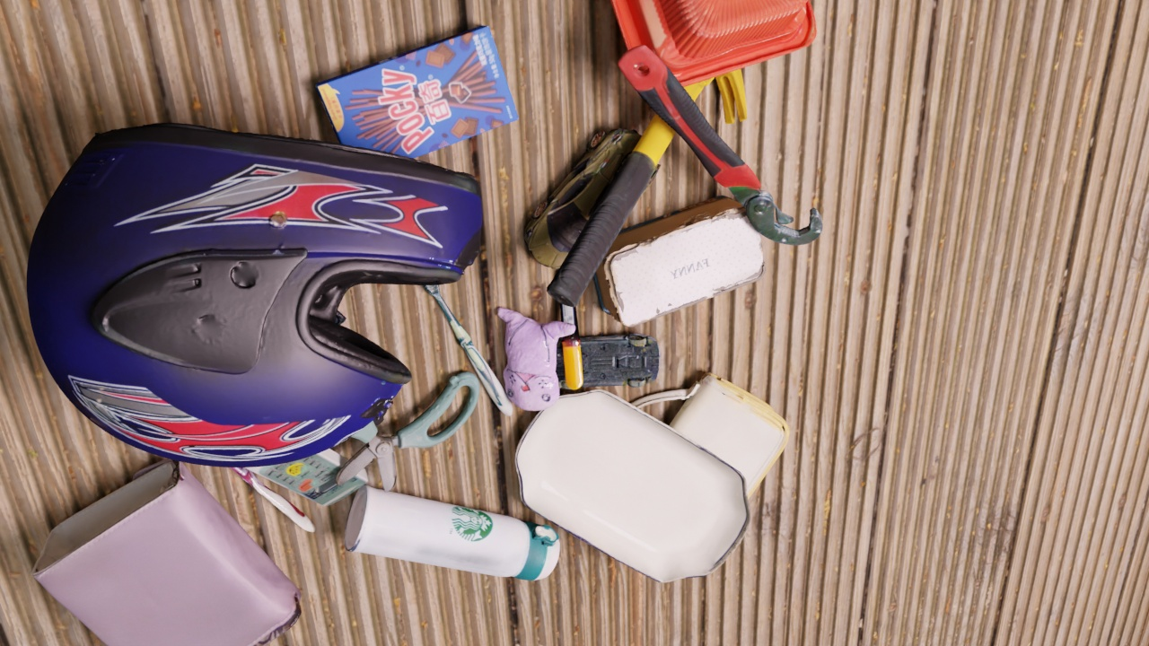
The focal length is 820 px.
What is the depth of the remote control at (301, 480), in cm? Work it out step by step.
Edges: (249, 468), (367, 483)
Physical size parallel to the image plane: about 11.3 cm
Size in the image = sqrt((367 - 249)^2 + (483 - 468)^2) = 119 px
Depth = focal length * physical size / size in the image = 820 * 11.3 / 119 = 77.9 cm
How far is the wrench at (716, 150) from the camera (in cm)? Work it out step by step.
Edges: (620, 59), (810, 242)
Physical size parallel to the image plane: about 24.1 cm
Size in the image = sqrt((810 - 620)^2 + (242 - 59)^2) = 264 px
Depth = focal length * physical size / size in the image = 820 * 24.1 / 264 = 74.9 cm
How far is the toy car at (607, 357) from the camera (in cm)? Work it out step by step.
Edges: (557, 362), (658, 359)
Physical size parallel to the image plane: about 10.7 cm
Size in the image = sqrt((658 - 557)^2 + (362 - 359)^2) = 101 px
Depth = focal length * physical size / size in the image = 820 * 10.7 / 101 = 86.9 cm
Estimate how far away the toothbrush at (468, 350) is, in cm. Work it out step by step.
Edges: (431, 285), (510, 416)
Physical size parallel to the image plane: about 15.3 cm
Size in the image = sqrt((510 - 431)^2 + (416 - 285)^2) = 153 px
Depth = focal length * physical size / size in the image = 820 * 15.3 / 153 = 82.0 cm
